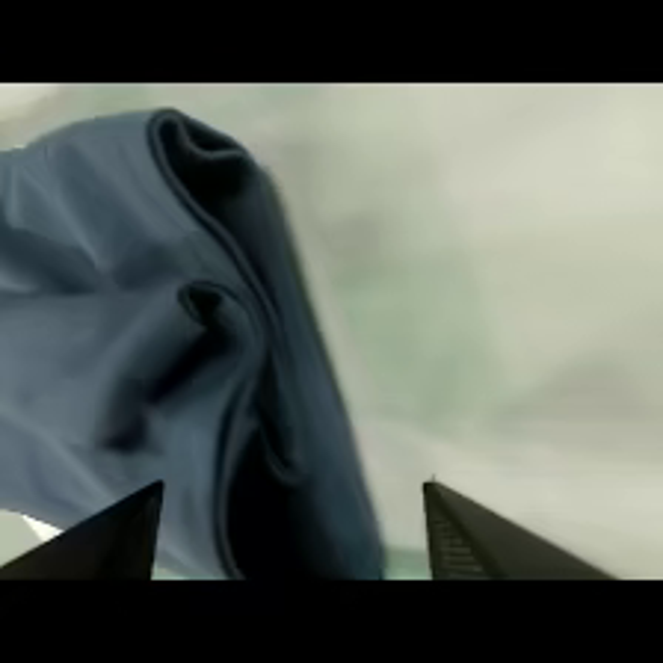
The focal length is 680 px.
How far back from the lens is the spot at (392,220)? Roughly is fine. 16 cm.
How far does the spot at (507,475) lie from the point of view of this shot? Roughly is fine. 17 cm.
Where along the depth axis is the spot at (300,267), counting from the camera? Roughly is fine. 19 cm.
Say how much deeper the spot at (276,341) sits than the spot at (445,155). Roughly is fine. 5 cm.
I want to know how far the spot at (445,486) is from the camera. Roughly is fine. 19 cm.
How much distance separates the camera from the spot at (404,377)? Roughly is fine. 18 cm.
